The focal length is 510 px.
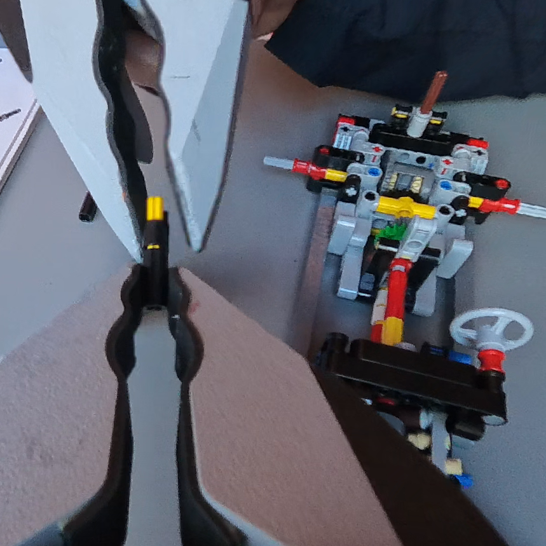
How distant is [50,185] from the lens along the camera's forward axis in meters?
0.265

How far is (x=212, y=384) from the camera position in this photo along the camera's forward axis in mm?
89

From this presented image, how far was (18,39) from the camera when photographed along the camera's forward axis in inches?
5.78

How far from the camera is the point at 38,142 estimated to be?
0.927 feet

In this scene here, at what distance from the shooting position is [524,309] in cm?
26.2

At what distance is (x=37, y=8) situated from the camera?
14.7 centimetres

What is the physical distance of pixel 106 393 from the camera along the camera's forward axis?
0.083m

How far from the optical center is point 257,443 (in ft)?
0.260
